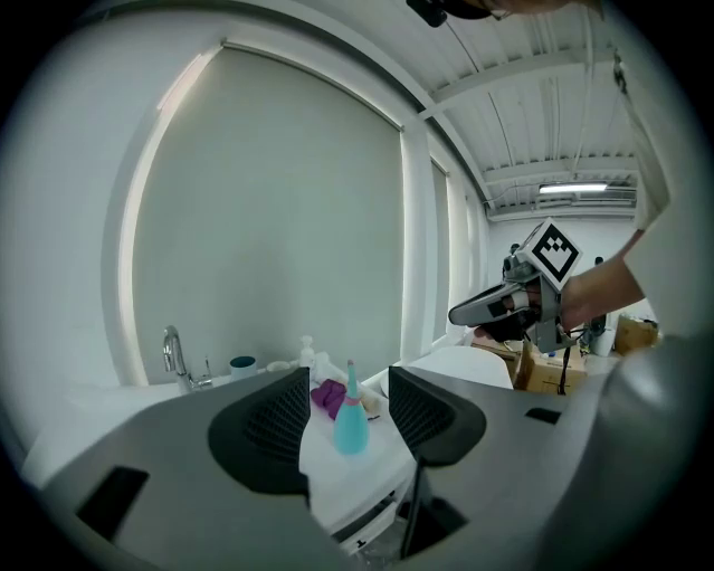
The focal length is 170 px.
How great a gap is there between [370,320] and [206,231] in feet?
3.075

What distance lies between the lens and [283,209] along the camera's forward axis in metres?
0.656

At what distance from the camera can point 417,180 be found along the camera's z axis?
112.9 cm

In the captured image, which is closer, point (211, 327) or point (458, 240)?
point (211, 327)

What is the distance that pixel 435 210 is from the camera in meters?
1.219

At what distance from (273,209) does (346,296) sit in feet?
1.826

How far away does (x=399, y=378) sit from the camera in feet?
0.277

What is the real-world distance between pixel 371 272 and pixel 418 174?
0.864 metres

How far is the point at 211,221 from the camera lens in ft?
1.579

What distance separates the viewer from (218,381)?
1.391ft

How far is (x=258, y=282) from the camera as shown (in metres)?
0.616

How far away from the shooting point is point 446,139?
1.410 metres

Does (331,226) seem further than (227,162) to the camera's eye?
Yes

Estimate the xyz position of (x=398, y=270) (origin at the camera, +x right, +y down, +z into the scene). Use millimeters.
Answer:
(298, -105, 1194)

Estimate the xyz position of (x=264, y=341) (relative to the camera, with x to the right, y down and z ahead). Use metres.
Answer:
(-0.387, 0.235, 0.635)

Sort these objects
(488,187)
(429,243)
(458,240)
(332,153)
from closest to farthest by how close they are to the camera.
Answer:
(332,153) < (429,243) < (458,240) < (488,187)

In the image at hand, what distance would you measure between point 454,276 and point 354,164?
160.5 centimetres

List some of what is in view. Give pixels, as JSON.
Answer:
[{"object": "bottle", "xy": [349, 420]}]
